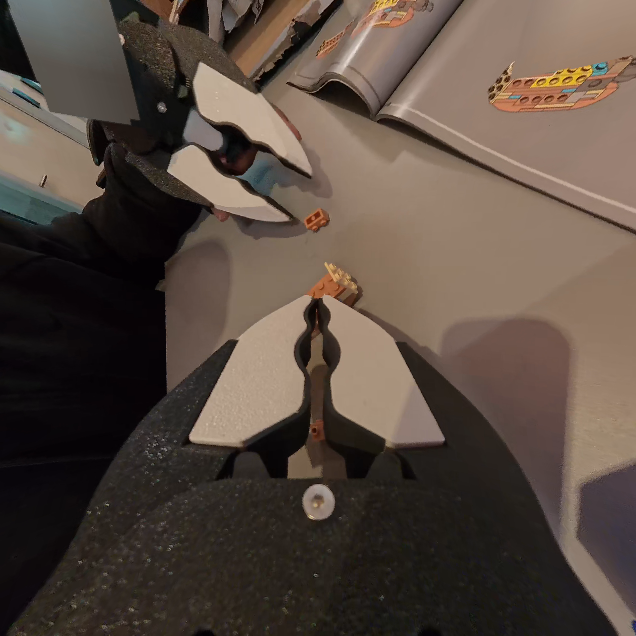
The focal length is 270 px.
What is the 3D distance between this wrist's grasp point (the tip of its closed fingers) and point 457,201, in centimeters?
9.6

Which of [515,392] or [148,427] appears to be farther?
[515,392]

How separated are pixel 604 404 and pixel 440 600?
0.106 m

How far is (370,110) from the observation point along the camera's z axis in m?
0.190

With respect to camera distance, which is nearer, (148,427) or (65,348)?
(148,427)

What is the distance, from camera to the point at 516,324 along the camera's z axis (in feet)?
0.394

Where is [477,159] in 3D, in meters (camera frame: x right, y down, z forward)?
(0.085, -0.085, 0.142)

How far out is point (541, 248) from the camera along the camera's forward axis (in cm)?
12.1

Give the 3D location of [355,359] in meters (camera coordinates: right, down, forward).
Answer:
(0.012, 0.014, 0.088)

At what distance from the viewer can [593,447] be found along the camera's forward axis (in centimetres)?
9.8

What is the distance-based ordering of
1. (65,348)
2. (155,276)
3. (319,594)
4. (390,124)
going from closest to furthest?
(319,594) → (390,124) → (65,348) → (155,276)

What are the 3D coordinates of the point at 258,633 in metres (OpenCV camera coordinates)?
(-0.008, 0.043, 0.036)

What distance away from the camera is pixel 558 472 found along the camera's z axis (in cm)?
10.1

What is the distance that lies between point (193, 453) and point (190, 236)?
0.349m

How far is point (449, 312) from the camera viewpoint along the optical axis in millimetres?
138

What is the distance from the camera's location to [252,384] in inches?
3.08

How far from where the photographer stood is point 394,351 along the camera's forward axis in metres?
0.092

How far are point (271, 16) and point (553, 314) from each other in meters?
0.489

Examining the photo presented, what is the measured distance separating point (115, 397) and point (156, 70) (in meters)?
0.271

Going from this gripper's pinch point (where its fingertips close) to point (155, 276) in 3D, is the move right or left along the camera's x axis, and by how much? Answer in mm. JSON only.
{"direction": "left", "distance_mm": 232}

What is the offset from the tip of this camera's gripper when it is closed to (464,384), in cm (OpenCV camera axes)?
(7.0, 4.1, -1.7)

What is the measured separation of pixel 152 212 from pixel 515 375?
1.212ft

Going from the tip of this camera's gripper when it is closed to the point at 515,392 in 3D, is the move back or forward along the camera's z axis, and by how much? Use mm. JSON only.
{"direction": "back", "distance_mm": 29}

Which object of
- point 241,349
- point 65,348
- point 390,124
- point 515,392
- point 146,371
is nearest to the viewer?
point 241,349

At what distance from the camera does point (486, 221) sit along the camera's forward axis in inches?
5.42

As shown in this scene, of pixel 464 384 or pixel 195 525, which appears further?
pixel 464 384

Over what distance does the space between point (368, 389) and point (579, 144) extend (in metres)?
0.148
